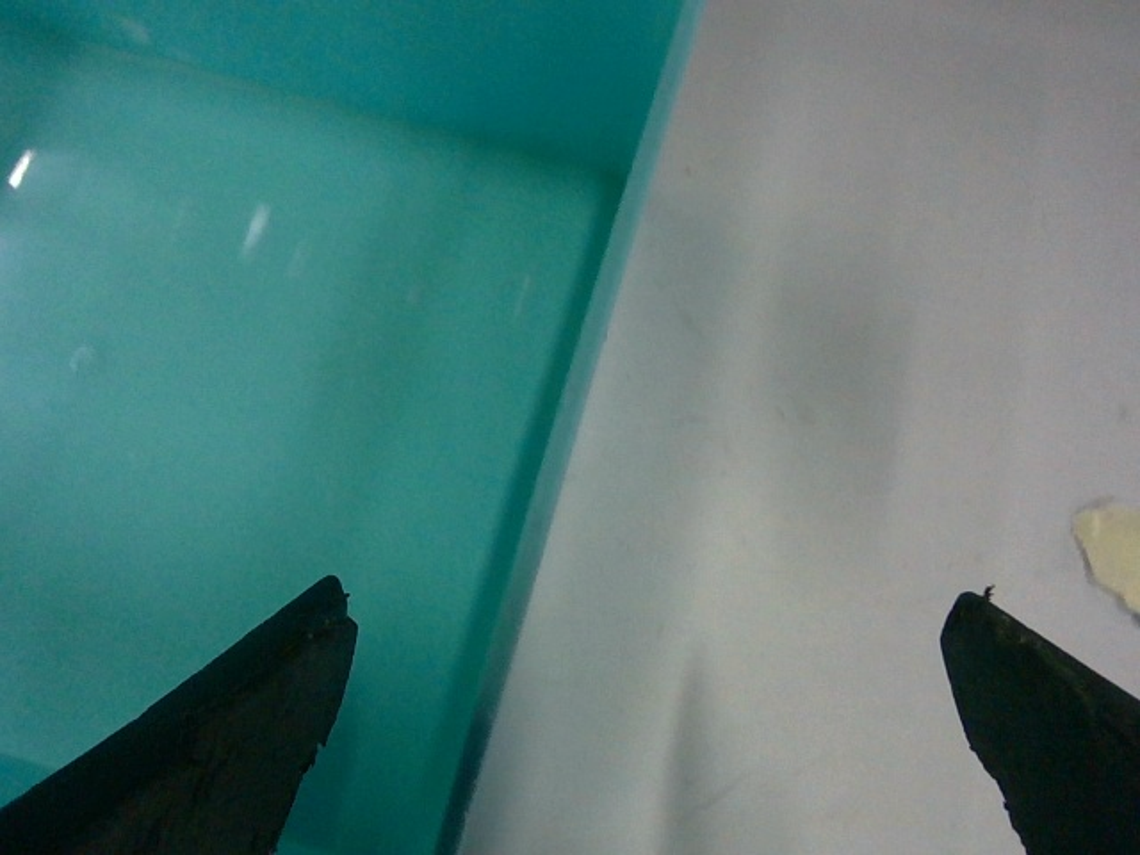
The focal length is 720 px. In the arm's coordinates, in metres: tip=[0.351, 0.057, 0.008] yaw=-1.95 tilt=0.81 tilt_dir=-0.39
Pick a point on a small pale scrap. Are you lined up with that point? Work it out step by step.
Small pale scrap: pixel (1107, 529)
Spot straight below the gripper: (612, 627)
Offset right in the image: about 0.148 m
Offset up in the image: about 0.030 m
Image right, in the arm's axes = (cos(yaw), sin(yaw)) = (cos(-1.95), sin(-1.95)) = (-0.370, -0.929)
Image up, in the arm's axes = (-sin(yaw), cos(yaw)) = (0.929, -0.370)
Move = offset right * image right + offset up * image up = 0.148 * (-0.370, -0.929) + 0.030 * (0.929, -0.370) = (-0.027, -0.149) m
Goal = tip + move = (0.351, 0.057) + (-0.027, -0.149) = (0.324, -0.092) m
Length of the move = sqrt((-0.027)^2 + (-0.149)^2) = 0.151 m
Lined up (within 0.02 m)? 0.151 >= 0.02, so no
